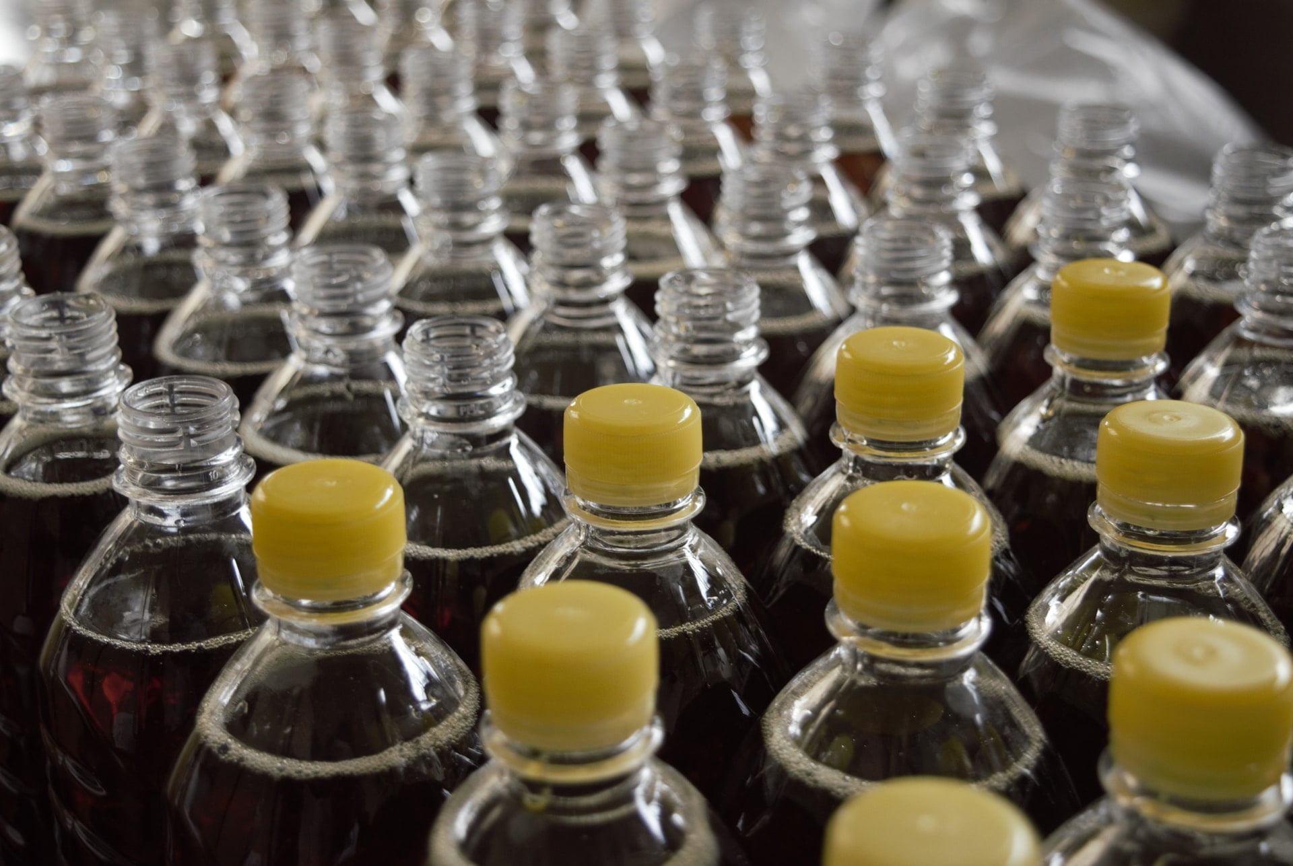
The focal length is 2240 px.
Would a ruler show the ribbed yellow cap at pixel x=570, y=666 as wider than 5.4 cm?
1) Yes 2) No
2
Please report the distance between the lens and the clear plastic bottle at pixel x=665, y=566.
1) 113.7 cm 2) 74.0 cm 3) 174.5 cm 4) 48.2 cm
4
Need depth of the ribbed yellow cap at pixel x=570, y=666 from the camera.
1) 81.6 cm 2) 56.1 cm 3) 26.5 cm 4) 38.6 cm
4
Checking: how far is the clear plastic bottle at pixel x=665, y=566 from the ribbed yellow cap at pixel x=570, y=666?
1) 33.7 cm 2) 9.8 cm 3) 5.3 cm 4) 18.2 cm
2
